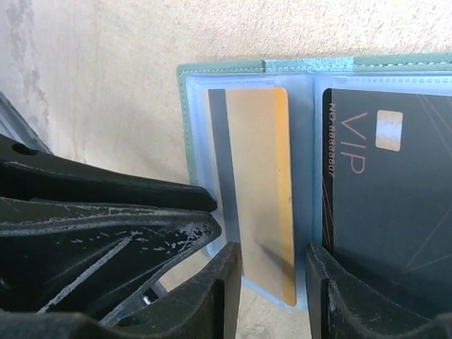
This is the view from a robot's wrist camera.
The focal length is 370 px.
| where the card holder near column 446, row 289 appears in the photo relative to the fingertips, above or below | Below |
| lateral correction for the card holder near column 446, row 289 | Right |
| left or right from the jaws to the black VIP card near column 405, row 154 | Right |
